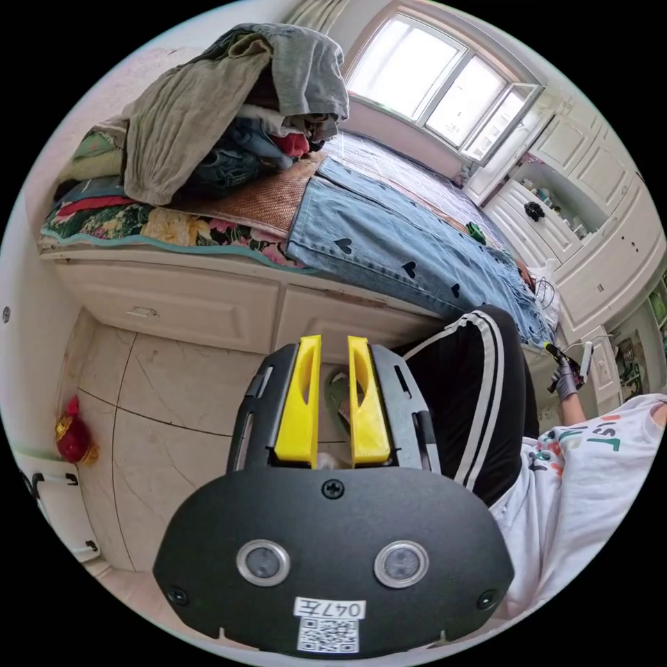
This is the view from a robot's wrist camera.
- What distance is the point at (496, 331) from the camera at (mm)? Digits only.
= 561
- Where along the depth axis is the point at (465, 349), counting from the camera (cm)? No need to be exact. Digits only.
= 65
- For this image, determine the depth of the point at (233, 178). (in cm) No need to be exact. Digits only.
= 51
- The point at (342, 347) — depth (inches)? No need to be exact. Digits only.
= 44
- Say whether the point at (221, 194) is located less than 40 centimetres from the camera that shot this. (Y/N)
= N
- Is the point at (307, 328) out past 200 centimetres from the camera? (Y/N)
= N
